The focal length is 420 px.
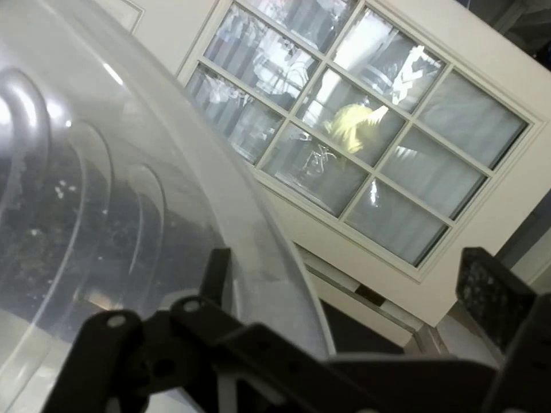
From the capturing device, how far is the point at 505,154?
4.182 feet

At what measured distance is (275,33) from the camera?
1.17m

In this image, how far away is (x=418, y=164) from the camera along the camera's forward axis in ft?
4.23

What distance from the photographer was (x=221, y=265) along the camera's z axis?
141 millimetres

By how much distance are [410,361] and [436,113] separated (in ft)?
4.17

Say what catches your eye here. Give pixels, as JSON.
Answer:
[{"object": "dust pan", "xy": [70, 190]}]

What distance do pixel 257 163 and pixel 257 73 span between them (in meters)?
0.26

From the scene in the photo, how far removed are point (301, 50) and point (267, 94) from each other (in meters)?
0.15

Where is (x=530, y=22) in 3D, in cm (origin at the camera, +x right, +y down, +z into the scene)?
(140.0, -101.7, 235.1)

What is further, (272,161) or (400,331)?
(400,331)

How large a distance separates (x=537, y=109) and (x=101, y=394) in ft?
4.70

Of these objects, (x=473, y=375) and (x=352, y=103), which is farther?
(x=352, y=103)

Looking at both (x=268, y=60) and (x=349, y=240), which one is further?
(x=349, y=240)

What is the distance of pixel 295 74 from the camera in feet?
3.95

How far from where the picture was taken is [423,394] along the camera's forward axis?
0.08m

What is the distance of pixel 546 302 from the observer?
4.48 inches

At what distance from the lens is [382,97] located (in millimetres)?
1225

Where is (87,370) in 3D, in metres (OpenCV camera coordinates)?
(-0.039, 0.035, 0.088)
